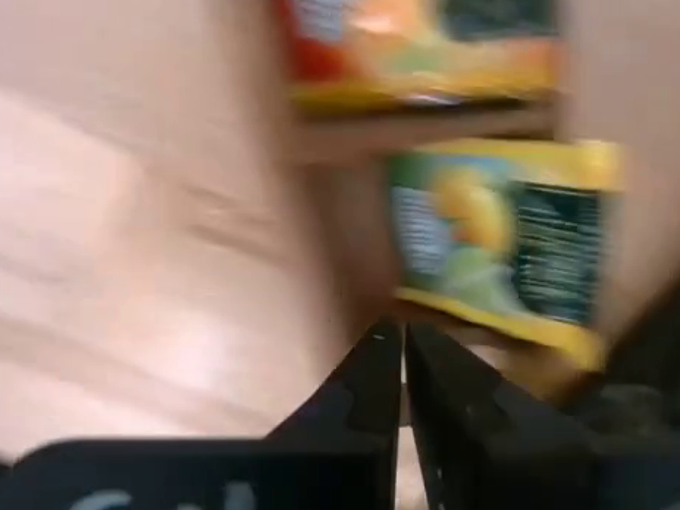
Q1. Please tell me the depth of the spot at pixel <431, 441> as seen from the camera.
A1. About 8.5 centimetres.

Q2. Which would the camera see as farther away: the spot at pixel <642, 328> or the spot at pixel <290, 90>?
A2. The spot at pixel <642, 328>.

Q3. Q: distance between the spot at pixel <431, 441> and the spot at pixel <290, 90>?
A3. About 12.5 centimetres.

